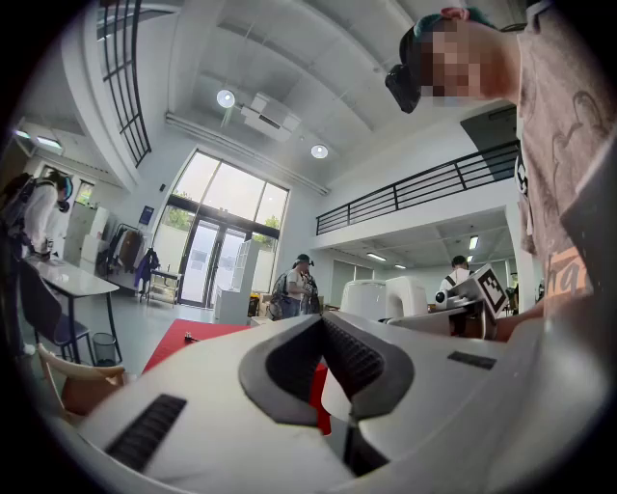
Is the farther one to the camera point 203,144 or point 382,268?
point 382,268

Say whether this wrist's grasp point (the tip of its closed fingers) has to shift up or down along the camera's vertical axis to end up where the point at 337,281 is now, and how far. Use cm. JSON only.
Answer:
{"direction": "down", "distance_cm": 132.7}

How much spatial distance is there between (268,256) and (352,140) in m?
4.079

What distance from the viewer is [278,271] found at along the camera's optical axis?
3.818m

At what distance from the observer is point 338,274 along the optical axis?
5293mm

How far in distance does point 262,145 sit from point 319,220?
115.49 inches

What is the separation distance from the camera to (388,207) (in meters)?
2.972

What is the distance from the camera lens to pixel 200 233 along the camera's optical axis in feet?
9.728

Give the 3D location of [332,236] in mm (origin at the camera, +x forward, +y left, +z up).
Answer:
(4028, -472, 193)

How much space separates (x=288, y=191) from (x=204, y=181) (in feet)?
8.052

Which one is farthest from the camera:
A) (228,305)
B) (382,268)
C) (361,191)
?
(382,268)

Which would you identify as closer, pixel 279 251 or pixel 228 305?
pixel 228 305

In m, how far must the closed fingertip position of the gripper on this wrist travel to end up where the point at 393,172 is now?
3.839

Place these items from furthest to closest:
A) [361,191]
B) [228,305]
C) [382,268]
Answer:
[382,268], [361,191], [228,305]

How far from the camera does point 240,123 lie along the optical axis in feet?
10.319

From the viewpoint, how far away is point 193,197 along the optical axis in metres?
2.875

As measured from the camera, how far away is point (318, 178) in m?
4.942

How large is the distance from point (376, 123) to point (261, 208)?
3937mm

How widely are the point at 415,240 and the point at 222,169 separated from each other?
17.747 ft

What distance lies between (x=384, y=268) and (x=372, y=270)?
577mm

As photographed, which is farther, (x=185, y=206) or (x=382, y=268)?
(x=382, y=268)

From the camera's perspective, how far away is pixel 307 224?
15.263 feet

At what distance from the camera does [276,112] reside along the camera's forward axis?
2.683 meters

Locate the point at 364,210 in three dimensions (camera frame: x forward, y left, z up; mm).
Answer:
(3522, -1252, 832)

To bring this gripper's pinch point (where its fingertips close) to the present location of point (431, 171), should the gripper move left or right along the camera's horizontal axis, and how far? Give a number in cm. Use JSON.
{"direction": "right", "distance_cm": 228.3}

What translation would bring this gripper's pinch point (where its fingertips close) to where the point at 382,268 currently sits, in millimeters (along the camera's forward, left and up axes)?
(6269, -3107, -1108)

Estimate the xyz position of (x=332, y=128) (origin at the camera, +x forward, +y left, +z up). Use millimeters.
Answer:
(3363, -460, 3145)
